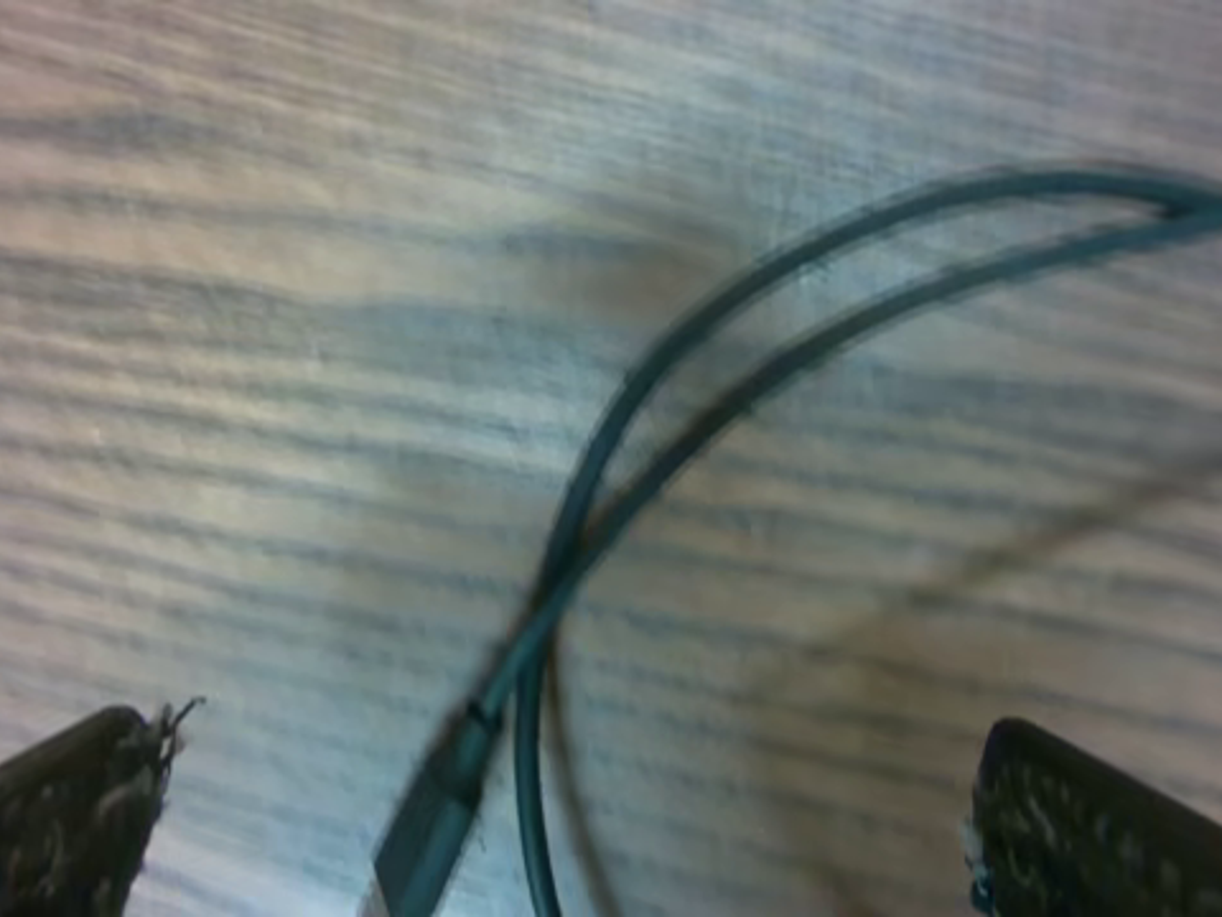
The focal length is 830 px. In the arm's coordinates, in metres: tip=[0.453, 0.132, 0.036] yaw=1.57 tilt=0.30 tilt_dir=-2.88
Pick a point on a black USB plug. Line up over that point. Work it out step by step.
Black USB plug: pixel (426, 836)
Spot straight below the gripper: (601, 634)
Gap right in the image ≈ -0.030 m
Gap up in the image ≈ -0.038 m
Image right, in the arm's axes = (cos(yaw), sin(yaw)) = (cos(1.57), sin(1.57)) = (0.001, 1.000)
Image up, in the arm's axes = (-sin(yaw), cos(yaw)) = (-1.000, 0.001)
Move = gap right × image right + gap up × image up = -0.030 × (0.001, 1.000) + (-0.038) × (-1.000, 0.001) = (0.038, -0.030) m
New position = tip + move = (0.453, 0.132) + (0.038, -0.030) = (0.491, 0.102) m
Distance to move = √(0.038² + (-0.030)²) = 0.048 m
Lined up to begin with (within 0.02 m)? 0.048 ≥ 0.02, so no
